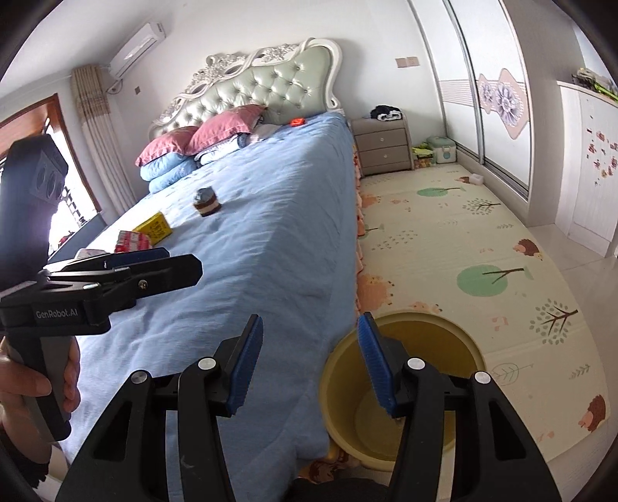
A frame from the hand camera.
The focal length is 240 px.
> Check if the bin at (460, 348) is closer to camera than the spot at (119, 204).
Yes.
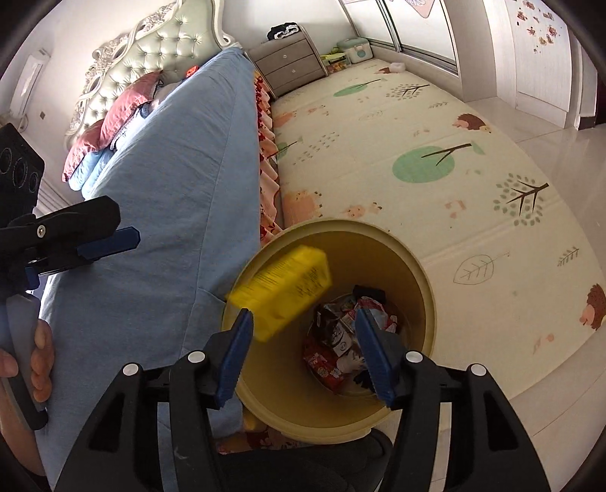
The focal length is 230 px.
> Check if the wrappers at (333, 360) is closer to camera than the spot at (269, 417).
No.
